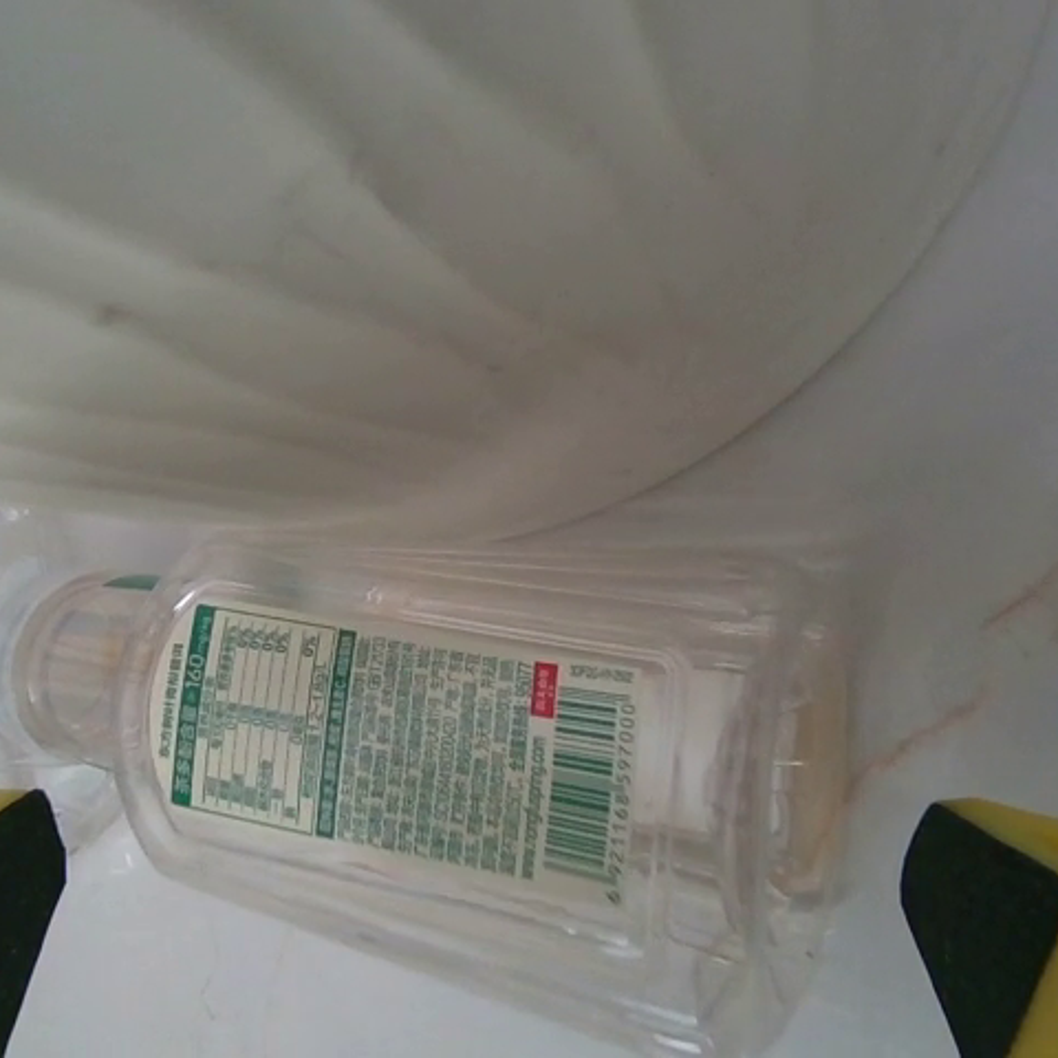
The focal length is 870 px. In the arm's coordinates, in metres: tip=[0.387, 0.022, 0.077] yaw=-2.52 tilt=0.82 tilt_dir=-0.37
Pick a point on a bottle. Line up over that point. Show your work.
Bottle: pixel (530, 776)
Going straight down, the gripper lands at: (497, 834)
Error right in the image ~ 0.003 m
Error up in the image ~ 0.006 m
Image right, in the arm's axes = (cos(yaw), sin(yaw)) = (cos(-2.52), sin(-2.52)) = (-0.813, -0.582)
Image up, in the arm's axes = (-sin(yaw), cos(yaw)) = (0.582, -0.813)
Move = error right * image right + error up * image up = 0.003 * (-0.813, -0.582) + 0.006 * (0.582, -0.813) = (0.001, -0.007) m
Goal = tip + move = (0.387, 0.022) + (0.001, -0.007) = (0.388, 0.015) m
Length of the move = sqrt(0.001**2 + (-0.007)**2) = 0.007 m
Already lined up (within 0.02 m)? 0.007 < 0.02, so yes
